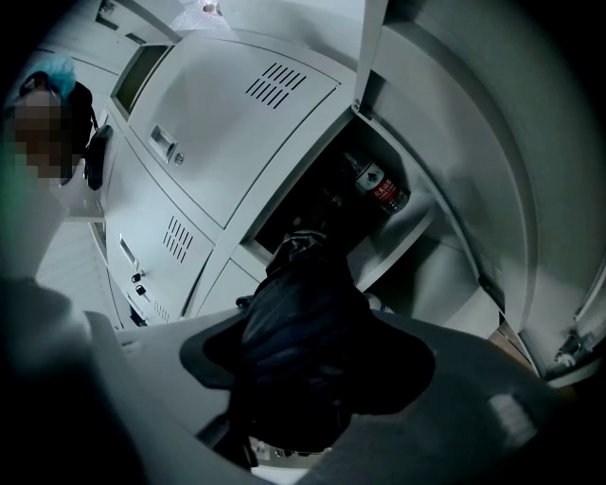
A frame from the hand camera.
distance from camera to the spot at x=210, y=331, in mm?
63
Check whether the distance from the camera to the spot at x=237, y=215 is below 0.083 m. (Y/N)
N
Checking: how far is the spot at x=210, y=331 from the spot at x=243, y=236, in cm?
14.2
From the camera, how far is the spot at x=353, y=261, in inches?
13.1
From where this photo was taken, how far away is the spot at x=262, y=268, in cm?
20.1
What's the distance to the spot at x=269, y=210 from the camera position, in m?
0.197
